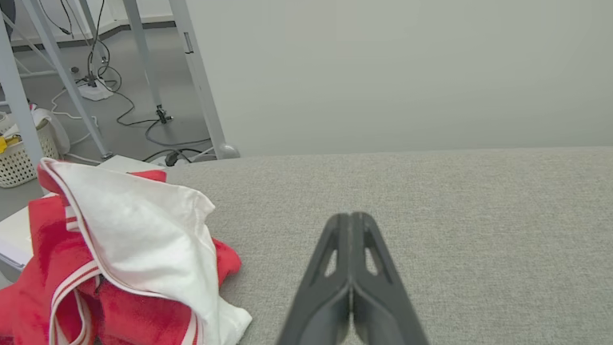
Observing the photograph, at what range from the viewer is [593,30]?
1.637 ft

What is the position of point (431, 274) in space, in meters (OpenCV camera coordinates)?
(0.089, 0.073, 0.269)

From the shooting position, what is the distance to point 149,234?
0.748 ft

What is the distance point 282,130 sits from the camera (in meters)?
0.690

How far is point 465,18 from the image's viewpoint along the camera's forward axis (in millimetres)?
531

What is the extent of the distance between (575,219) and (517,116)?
0.330 metres

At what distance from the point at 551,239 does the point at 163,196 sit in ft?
0.928

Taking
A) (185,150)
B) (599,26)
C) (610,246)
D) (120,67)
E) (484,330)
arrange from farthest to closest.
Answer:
(120,67)
(185,150)
(599,26)
(610,246)
(484,330)

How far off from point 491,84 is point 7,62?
95.5 centimetres

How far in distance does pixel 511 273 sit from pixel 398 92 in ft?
1.310

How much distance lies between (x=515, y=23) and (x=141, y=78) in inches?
66.64

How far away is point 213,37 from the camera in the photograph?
0.631 metres

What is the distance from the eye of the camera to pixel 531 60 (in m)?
0.537

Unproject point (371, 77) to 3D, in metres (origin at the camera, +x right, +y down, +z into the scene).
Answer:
(0.099, -0.145, 0.604)

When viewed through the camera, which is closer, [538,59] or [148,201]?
[148,201]

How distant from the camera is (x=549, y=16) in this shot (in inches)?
19.86

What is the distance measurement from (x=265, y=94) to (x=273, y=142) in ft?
0.285

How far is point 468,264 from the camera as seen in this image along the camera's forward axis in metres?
0.272

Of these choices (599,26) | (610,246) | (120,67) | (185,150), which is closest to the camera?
(610,246)

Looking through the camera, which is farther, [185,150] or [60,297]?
[185,150]

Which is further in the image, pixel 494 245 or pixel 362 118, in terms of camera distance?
pixel 362 118

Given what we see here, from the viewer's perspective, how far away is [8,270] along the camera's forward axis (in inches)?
26.78

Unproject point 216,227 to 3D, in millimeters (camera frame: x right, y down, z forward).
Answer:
(-80, 50, 353)
